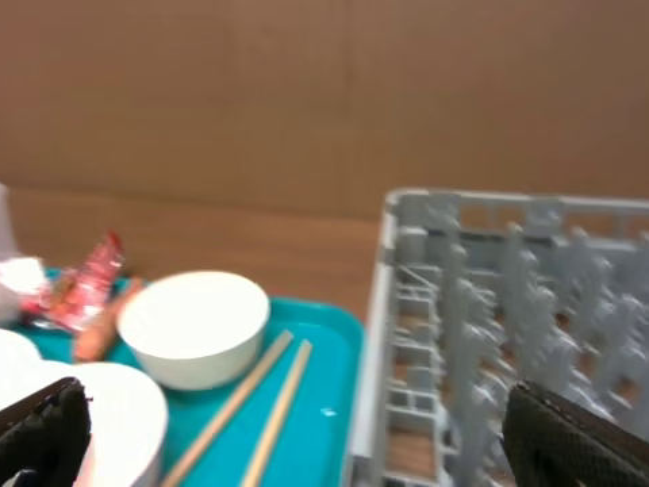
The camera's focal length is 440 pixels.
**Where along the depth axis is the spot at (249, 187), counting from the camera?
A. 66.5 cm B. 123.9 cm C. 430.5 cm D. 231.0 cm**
A

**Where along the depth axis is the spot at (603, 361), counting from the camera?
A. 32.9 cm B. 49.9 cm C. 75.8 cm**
A

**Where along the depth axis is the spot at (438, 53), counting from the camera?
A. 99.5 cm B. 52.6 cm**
B

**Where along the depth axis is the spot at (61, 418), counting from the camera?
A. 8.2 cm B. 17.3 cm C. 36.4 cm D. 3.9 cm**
A

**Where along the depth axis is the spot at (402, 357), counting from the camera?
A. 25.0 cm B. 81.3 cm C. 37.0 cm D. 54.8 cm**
C

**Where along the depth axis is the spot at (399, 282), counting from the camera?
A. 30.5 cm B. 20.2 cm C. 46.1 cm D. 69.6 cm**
C

